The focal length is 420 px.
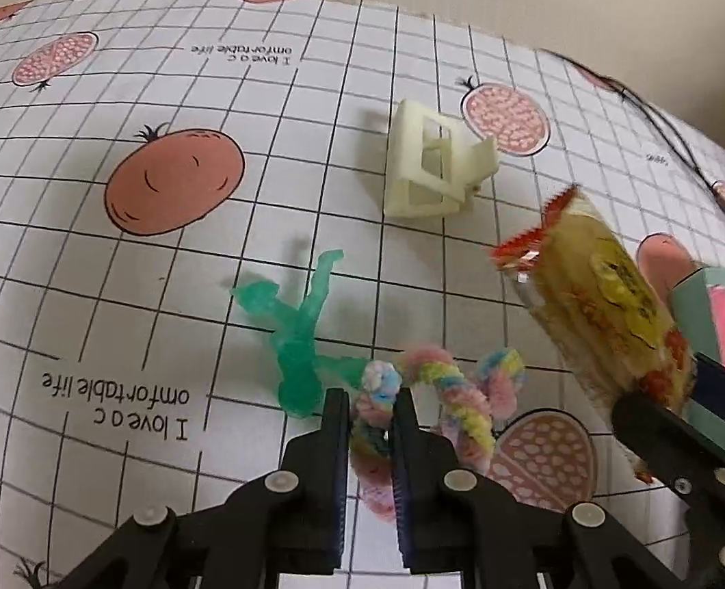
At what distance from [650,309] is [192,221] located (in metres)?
0.185

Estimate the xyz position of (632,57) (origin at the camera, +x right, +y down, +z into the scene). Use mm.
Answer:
(284, -249, 322)

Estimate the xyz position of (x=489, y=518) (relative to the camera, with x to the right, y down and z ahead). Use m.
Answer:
(0.023, 0.040, 0.066)

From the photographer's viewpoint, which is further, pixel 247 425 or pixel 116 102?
pixel 116 102

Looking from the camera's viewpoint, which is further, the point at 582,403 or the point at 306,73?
the point at 306,73

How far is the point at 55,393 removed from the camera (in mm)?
131

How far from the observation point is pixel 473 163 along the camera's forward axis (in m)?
0.180

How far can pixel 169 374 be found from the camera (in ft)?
0.472

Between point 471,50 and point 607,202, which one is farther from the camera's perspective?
point 471,50

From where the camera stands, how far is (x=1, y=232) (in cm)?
15.1

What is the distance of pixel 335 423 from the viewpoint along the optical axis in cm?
10.0

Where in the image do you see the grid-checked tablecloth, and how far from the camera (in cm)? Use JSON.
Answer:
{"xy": [21, 260], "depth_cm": 14.8}

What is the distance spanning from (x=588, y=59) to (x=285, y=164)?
0.361 meters

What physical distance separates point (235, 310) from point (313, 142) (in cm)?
9.5

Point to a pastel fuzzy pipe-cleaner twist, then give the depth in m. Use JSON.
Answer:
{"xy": [459, 399], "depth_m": 0.114}

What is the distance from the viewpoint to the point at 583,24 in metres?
0.308

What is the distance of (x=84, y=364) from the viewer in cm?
13.8

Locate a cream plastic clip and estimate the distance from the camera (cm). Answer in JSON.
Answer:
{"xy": [433, 169], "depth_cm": 17.7}

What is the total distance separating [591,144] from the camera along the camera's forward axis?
0.245 meters

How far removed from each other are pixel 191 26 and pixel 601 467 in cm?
35.7
